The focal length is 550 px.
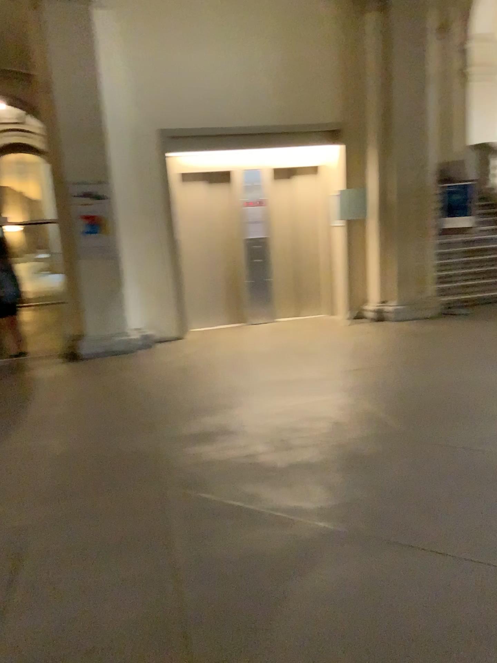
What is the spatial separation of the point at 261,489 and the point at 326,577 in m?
0.86

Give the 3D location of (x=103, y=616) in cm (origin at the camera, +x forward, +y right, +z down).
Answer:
(223, -58, 118)

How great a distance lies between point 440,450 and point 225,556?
164 cm

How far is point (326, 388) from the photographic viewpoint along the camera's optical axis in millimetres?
4891

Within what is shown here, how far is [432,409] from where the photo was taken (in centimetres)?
419

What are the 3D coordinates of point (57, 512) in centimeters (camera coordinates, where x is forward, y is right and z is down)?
(305, -105, 104)

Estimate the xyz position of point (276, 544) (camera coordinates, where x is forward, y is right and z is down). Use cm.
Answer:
(263, 14, 105)

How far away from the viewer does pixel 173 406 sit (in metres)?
4.68

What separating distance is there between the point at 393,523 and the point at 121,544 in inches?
53.0

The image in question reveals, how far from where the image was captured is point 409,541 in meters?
2.58

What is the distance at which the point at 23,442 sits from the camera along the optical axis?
405 cm

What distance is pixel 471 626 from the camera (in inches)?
80.9

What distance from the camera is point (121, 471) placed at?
3.51 m

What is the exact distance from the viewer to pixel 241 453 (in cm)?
369

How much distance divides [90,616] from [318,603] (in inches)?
36.4

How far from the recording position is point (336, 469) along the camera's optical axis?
3.35 metres
